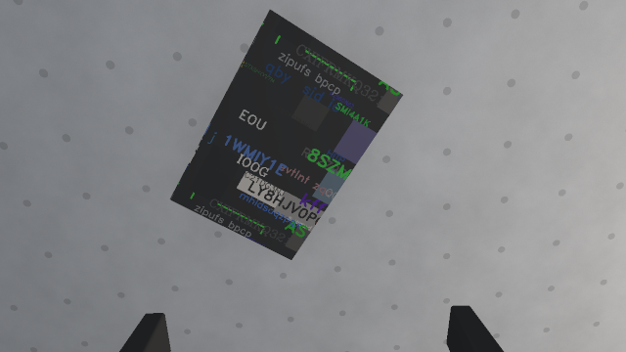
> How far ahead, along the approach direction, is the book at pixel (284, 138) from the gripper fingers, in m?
Approximately 0.233 m.
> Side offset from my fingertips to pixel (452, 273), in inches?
That's 5.9 in right.
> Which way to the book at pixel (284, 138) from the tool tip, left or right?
Left, judging by the image.
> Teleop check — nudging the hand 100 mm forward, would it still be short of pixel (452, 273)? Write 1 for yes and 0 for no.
1
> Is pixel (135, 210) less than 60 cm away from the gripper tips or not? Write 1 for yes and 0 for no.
1
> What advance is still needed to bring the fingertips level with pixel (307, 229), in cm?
23.5 cm.
